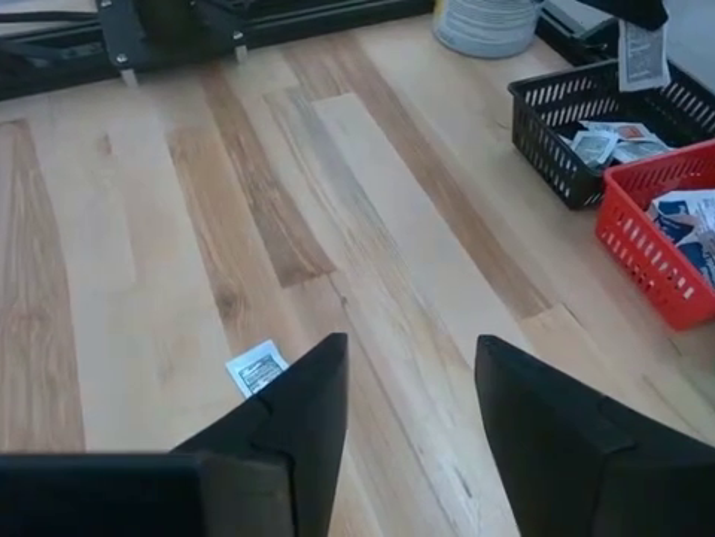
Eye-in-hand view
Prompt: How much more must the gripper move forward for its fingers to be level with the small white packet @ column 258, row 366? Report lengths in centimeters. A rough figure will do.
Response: Still 16 cm.

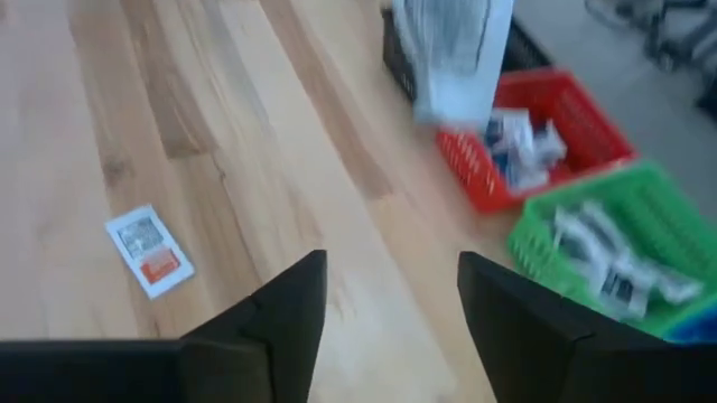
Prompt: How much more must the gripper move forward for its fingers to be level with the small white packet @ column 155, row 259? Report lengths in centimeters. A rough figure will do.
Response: Still 12 cm.

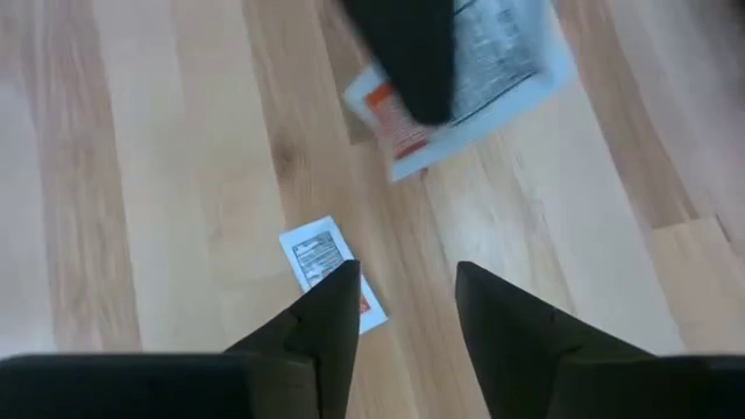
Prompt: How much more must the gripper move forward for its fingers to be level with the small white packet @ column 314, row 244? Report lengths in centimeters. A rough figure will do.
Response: Still 8 cm.

